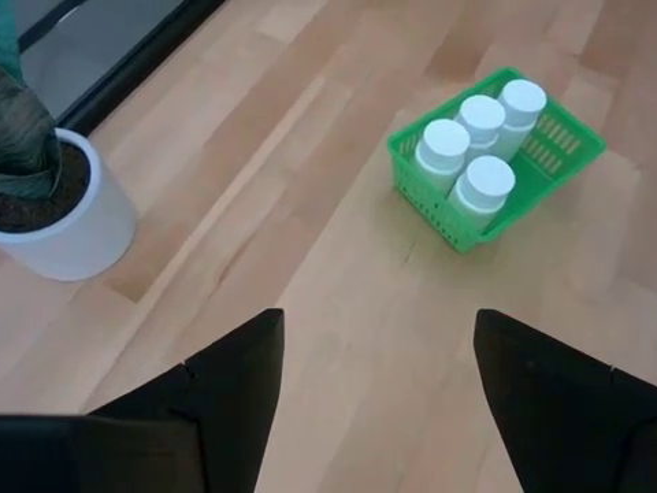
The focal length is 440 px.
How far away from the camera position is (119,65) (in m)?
0.432

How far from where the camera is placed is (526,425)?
0.079 meters

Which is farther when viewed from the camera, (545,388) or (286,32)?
(286,32)

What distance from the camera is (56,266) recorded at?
33.0cm

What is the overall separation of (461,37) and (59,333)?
50.2 centimetres

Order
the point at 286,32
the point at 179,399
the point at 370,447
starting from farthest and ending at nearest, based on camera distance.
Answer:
the point at 286,32 → the point at 370,447 → the point at 179,399

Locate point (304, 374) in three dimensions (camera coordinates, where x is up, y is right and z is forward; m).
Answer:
(-0.096, -0.018, 0.331)

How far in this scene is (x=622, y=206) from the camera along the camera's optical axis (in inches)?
16.17

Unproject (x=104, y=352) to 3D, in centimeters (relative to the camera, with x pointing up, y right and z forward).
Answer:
(-8.0, -16.9, 33.1)

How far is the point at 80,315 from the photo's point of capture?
0.342 meters

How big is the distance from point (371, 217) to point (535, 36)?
320 millimetres

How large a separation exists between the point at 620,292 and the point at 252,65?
1.355ft

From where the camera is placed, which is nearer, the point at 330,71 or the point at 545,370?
the point at 545,370

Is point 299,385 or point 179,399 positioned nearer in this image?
point 179,399

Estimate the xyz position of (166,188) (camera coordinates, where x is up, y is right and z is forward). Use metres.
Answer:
(0.052, -0.146, 0.398)

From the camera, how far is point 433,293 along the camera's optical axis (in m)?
0.364

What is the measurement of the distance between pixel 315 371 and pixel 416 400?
78 millimetres

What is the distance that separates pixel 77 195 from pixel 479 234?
0.295 metres

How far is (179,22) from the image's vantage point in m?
0.474

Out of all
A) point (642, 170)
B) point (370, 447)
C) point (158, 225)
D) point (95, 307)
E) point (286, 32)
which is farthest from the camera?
point (286, 32)

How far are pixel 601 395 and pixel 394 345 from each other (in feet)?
0.940

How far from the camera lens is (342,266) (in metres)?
0.372

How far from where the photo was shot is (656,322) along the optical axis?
361 millimetres
